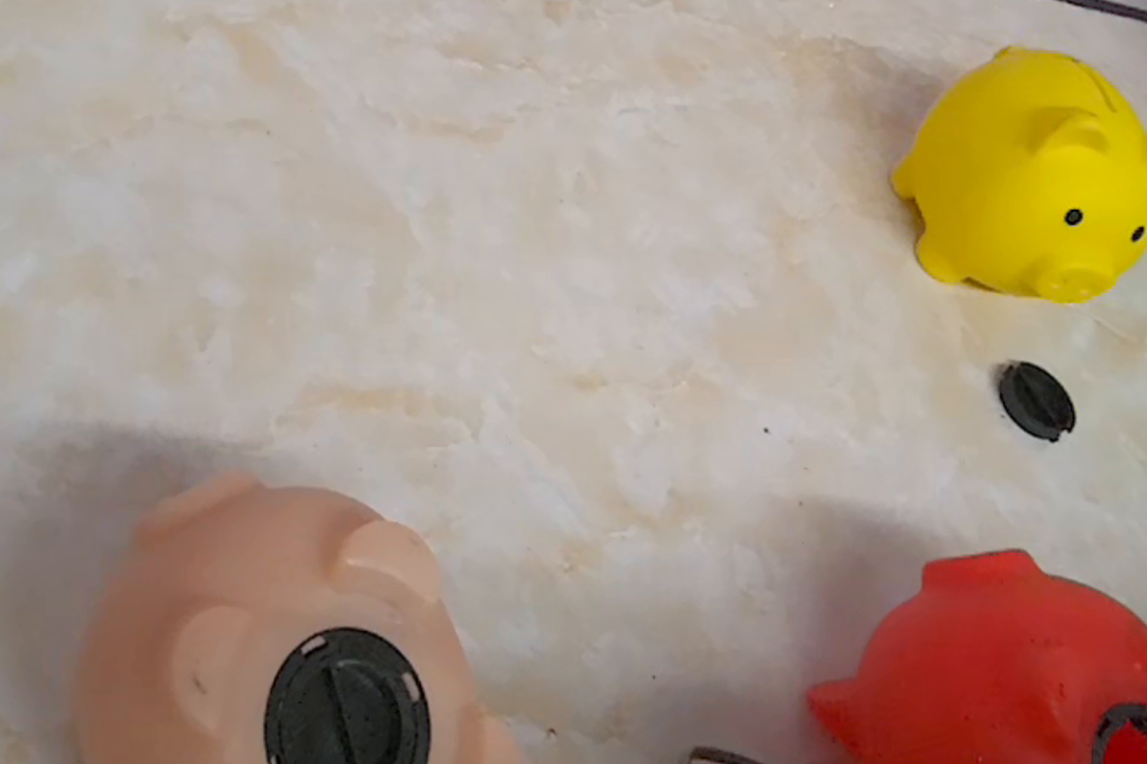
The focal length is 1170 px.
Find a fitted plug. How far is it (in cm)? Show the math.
Location: (343, 726)
Edge pixels: (264, 731), (430, 731)
Apparent span = 430 − 264 = 166 px
Physical span ≈ 4.2 cm
Depth = focal length × physical span ÷ apparent span = 1170 × 4.2 ÷ 166 = 29.6 cm
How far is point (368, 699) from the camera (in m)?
0.292
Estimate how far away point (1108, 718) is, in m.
0.348
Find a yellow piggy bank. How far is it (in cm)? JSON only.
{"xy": [1033, 196], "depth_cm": 52.9}
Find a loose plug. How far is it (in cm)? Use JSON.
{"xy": [1040, 397], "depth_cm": 55.4}
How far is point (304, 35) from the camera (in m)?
0.557
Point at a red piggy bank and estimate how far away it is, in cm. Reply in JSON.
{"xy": [990, 719], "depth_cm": 34.9}
